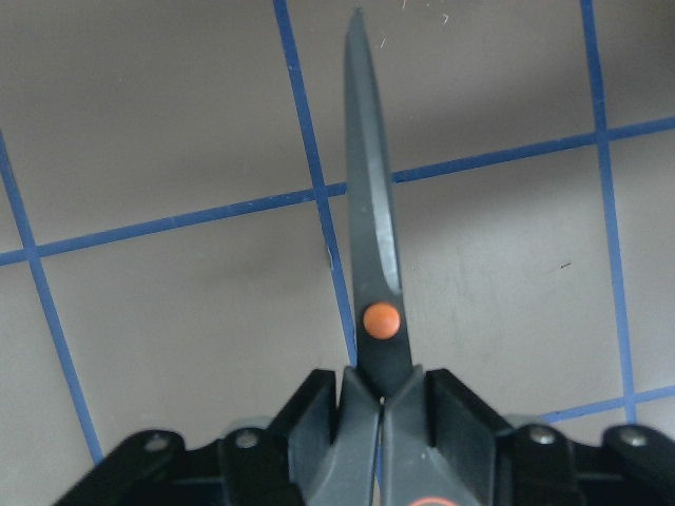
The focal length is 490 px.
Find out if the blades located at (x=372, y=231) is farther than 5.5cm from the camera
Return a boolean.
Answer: True
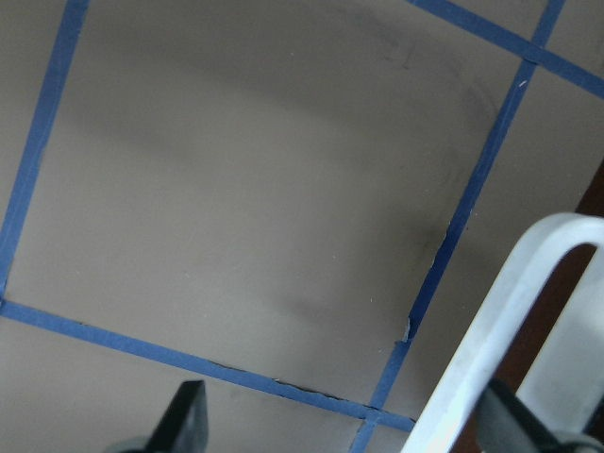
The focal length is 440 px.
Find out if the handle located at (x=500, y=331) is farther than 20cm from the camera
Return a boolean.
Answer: False
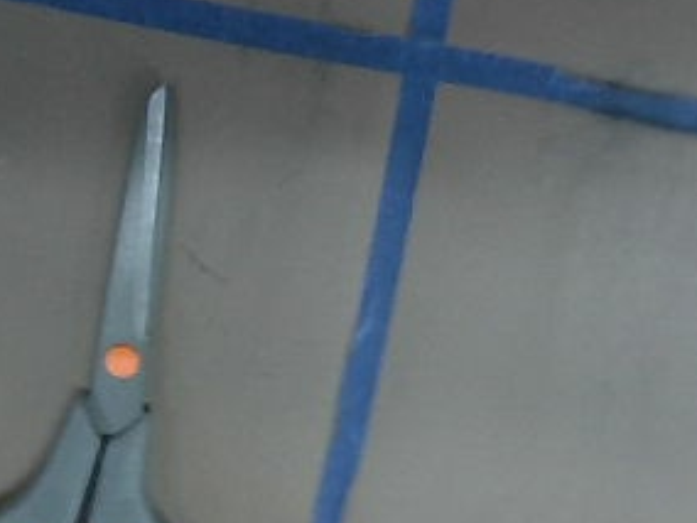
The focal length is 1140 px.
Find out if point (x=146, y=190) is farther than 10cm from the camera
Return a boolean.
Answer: True
